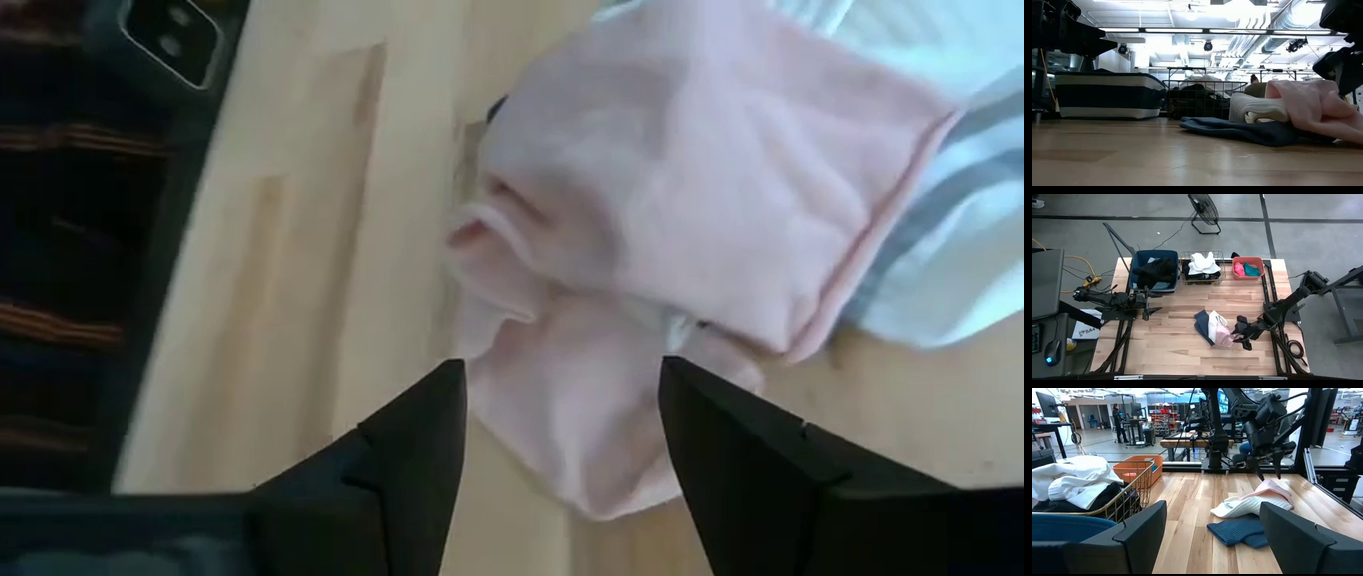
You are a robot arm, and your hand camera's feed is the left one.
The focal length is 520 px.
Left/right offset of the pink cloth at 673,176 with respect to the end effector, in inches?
1.3 in to the right

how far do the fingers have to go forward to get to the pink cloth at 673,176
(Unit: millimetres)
52 mm

